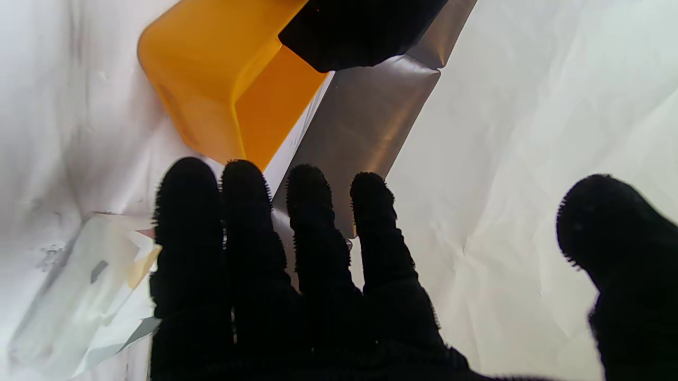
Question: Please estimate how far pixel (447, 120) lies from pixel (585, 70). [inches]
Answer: ~11.2 inches.

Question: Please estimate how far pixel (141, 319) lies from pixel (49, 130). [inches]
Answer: ~5.2 inches.

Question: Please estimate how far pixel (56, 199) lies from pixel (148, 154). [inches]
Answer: ~2.3 inches.

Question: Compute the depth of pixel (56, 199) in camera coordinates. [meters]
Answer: ~0.148 meters.

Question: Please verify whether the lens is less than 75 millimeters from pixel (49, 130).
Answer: No.

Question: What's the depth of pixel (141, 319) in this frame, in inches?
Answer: ~7.7 inches.

